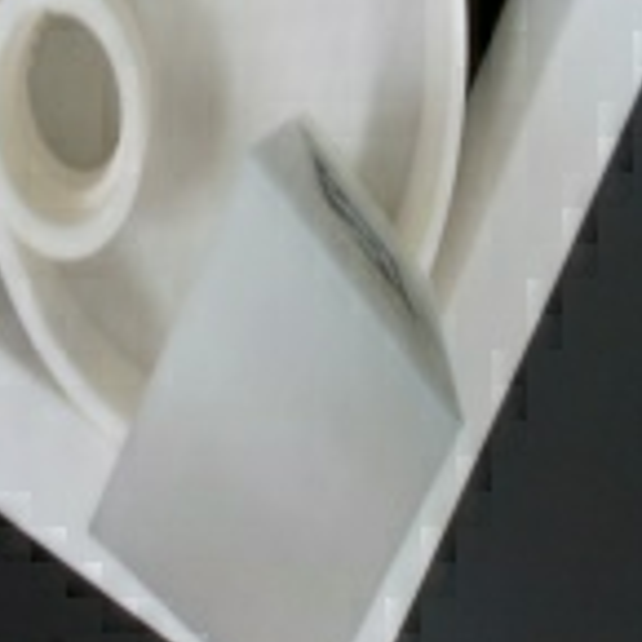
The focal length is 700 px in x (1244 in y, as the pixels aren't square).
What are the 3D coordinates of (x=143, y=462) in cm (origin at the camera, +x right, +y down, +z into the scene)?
(-2.3, 1.0, 9.0)

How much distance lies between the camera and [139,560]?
92 millimetres

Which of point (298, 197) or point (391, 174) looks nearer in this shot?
point (298, 197)

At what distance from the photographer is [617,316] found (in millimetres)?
201

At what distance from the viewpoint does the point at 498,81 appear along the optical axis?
16.3cm

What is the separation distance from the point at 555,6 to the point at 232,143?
0.076 meters

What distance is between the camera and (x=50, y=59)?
163mm

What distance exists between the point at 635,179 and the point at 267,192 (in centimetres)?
14.3

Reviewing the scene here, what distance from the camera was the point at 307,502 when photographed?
0.308 feet

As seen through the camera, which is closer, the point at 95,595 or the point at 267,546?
the point at 267,546

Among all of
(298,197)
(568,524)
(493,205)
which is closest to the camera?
(298,197)

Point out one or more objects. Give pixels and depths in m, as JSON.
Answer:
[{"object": "leg", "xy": [285, 475], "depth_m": 0.093}, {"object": "seat", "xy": [197, 55], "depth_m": 0.165}]

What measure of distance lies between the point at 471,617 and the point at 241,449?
0.466 feet

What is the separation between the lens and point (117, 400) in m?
0.159

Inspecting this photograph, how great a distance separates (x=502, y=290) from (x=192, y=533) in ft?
0.310

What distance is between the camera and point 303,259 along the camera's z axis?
3.41 inches

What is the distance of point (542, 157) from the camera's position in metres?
0.158

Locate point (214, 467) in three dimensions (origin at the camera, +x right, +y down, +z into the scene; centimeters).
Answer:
(-1.4, 1.1, 9.1)
